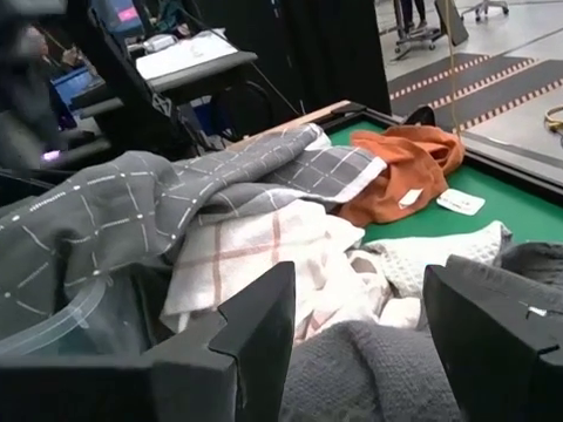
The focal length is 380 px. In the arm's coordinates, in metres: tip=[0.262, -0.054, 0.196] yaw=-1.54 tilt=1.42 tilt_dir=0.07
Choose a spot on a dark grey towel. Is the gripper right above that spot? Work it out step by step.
Dark grey towel: at (366, 375)
Going straight down, the gripper lands at: (395, 392)
Gap right in the image ~ -0.012 m
Gap up in the image ~ 0.022 m
Image right, in the arm's axes = (cos(yaw), sin(yaw)) = (cos(-1.54), sin(-1.54)) = (0.031, -1.000)
Image up, in the arm's axes = (-sin(yaw), cos(yaw)) = (1.000, 0.031)
Move = gap right * image right + gap up * image up = -0.012 * (0.031, -1.000) + 0.022 * (1.000, 0.031) = (0.022, 0.013) m
New position = tip + move = (0.262, -0.054) + (0.022, 0.013) = (0.284, -0.041) m
Length of the move = sqrt(0.022**2 + 0.013**2) = 0.026 m
Lined up (within 0.02 m)? 0.026 >= 0.02, so no
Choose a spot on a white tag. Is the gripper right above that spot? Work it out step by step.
White tag: at (466, 204)
Going straight down, the gripper lands at: (395, 392)
Gap right in the image ~ 0.116 m
Gap up in the image ~ 0.320 m
Image right, in the arm's axes = (cos(yaw), sin(yaw)) = (cos(-1.54), sin(-1.54)) = (0.031, -1.000)
Image up, in the arm's axes = (-sin(yaw), cos(yaw)) = (1.000, 0.031)
Move = gap right * image right + gap up * image up = 0.116 * (0.031, -1.000) + 0.320 * (1.000, 0.031) = (0.324, -0.106) m
New position = tip + move = (0.262, -0.054) + (0.324, -0.106) = (0.586, -0.160) m
Length of the move = sqrt(0.324**2 + (-0.106)**2) = 0.341 m
Lined up (within 0.02 m)? 0.341 >= 0.02, so no
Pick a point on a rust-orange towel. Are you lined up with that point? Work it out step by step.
Rust-orange towel: at (421, 151)
Going straight down, the gripper lands at: (395, 392)
Gap right in the image ~ 0.082 m
Gap up in the image ~ 0.378 m
Image right, in the arm's axes = (cos(yaw), sin(yaw)) = (cos(-1.54), sin(-1.54)) = (0.031, -1.000)
Image up, in the arm's axes = (-sin(yaw), cos(yaw)) = (1.000, 0.031)
Move = gap right * image right + gap up * image up = 0.082 * (0.031, -1.000) + 0.378 * (1.000, 0.031) = (0.381, -0.070) m
New position = tip + move = (0.262, -0.054) + (0.381, -0.070) = (0.643, -0.124) m
Length of the move = sqrt(0.381**2 + (-0.070)**2) = 0.387 m
Lined up (within 0.02 m)? 0.387 >= 0.02, so no
